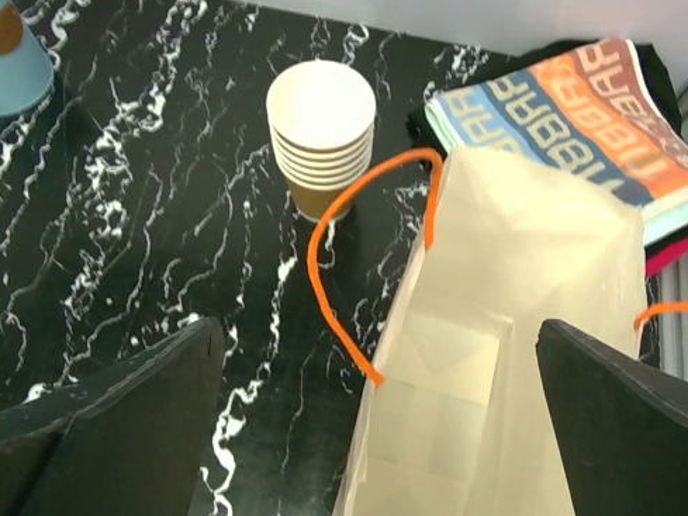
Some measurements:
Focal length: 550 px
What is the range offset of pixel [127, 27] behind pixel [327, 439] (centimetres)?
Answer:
19.2
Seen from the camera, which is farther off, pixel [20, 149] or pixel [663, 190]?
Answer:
pixel [20, 149]
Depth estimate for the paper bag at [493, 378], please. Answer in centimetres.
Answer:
51.2
